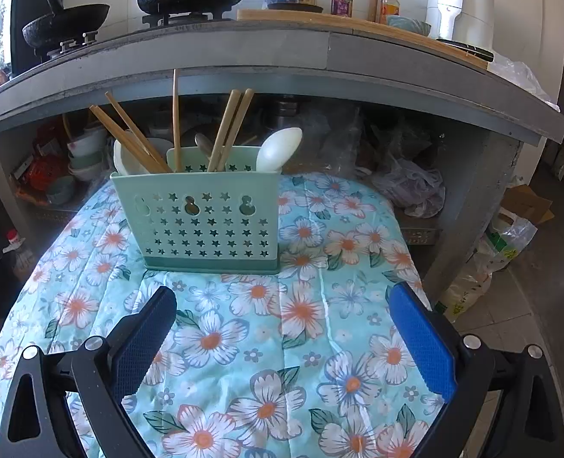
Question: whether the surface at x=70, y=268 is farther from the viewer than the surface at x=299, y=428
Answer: Yes

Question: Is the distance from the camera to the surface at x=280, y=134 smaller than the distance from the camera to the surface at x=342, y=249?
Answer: Yes

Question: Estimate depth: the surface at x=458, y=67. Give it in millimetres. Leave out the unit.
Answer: 284

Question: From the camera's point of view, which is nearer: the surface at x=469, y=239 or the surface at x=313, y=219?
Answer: surface at x=313, y=219

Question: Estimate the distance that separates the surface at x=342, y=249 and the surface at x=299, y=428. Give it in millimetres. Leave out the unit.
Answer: 229

